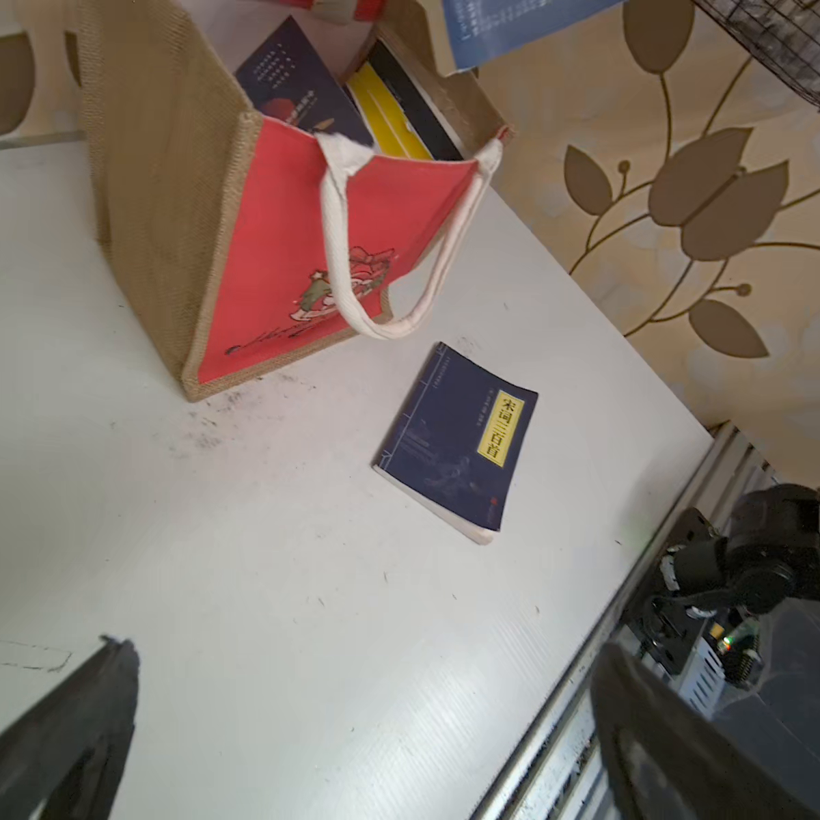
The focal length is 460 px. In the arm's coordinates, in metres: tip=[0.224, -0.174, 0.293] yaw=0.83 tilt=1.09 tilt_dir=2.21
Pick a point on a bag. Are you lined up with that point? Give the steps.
Bag: pixel (251, 275)
Where the gripper would land if it went straight down: (225, 711)
Error right in the image: about -0.037 m, ignoring height (the point only appears right of the landing spot because of the viewpoint)
Error up in the image: about 0.235 m
Image right, in the arm's axes = (cos(yaw), sin(yaw)) = (cos(0.83), sin(0.83)) = (0.675, 0.738)
Image up, in the arm's axes = (-sin(yaw), cos(yaw)) = (-0.738, 0.675)
Move = error right * image right + error up * image up = -0.037 * (0.675, 0.738) + 0.235 * (-0.738, 0.675) = (-0.198, 0.131) m
Goal = tip + move = (0.224, -0.174) + (-0.198, 0.131) = (0.026, -0.043) m
Length of the move = sqrt((-0.198)^2 + 0.131^2) = 0.237 m
Lined up (within 0.02 m)? 0.237 >= 0.02, so no
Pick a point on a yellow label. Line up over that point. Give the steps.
Yellow label: pixel (501, 425)
Where the gripper would land if it went straight down: (225, 711)
Error right in the image: about 0.249 m
Error up in the image: about 0.251 m
Image right, in the arm's axes = (cos(yaw), sin(yaw)) = (cos(0.83), sin(0.83)) = (0.675, 0.738)
Image up, in the arm's axes = (-sin(yaw), cos(yaw)) = (-0.738, 0.675)
Move = error right * image right + error up * image up = 0.249 * (0.675, 0.738) + 0.251 * (-0.738, 0.675) = (-0.017, 0.353) m
Goal = tip + move = (0.224, -0.174) + (-0.017, 0.353) = (0.207, 0.179) m
Length of the move = sqrt((-0.017)^2 + 0.353^2) = 0.353 m
Lined up to begin with (within 0.02 m)? 0.353 >= 0.02, so no
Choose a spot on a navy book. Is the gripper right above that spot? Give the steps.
Navy book: pixel (451, 451)
Where the gripper would land if it went straight down: (225, 711)
Error right in the image: about 0.185 m
Error up in the image: about 0.211 m
Image right, in the arm's axes = (cos(yaw), sin(yaw)) = (cos(0.83), sin(0.83)) = (0.675, 0.738)
Image up, in the arm's axes = (-sin(yaw), cos(yaw)) = (-0.738, 0.675)
Move = error right * image right + error up * image up = 0.185 * (0.675, 0.738) + 0.211 * (-0.738, 0.675) = (-0.031, 0.279) m
Goal = tip + move = (0.224, -0.174) + (-0.031, 0.279) = (0.193, 0.105) m
Length of the move = sqrt((-0.031)^2 + 0.279^2) = 0.281 m
Lined up (within 0.02 m)? 0.281 >= 0.02, so no
